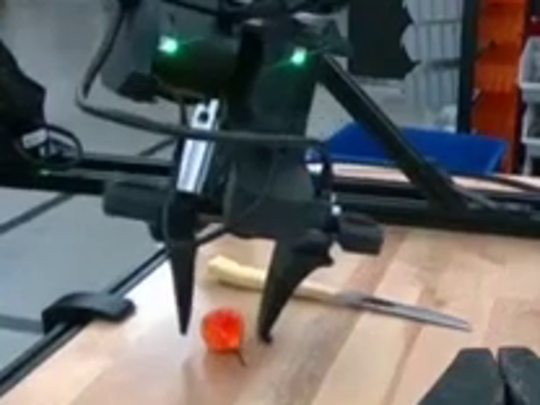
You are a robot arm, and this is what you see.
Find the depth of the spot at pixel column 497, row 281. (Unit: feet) Approximately 2 feet
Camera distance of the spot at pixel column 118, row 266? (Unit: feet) Approximately 9 feet
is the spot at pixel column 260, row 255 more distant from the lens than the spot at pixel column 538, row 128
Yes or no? No
